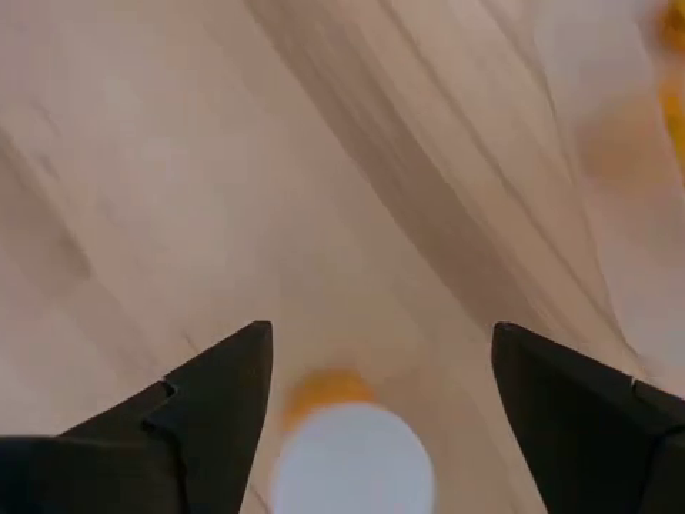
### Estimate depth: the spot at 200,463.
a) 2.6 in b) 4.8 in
a)

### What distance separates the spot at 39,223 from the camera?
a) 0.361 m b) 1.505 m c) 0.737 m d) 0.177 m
d)

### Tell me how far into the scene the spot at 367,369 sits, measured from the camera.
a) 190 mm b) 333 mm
a)

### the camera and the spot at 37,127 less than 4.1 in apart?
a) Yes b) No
b)

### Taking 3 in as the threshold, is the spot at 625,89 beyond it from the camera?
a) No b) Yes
b)

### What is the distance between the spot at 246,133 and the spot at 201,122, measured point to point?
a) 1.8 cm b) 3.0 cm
a)

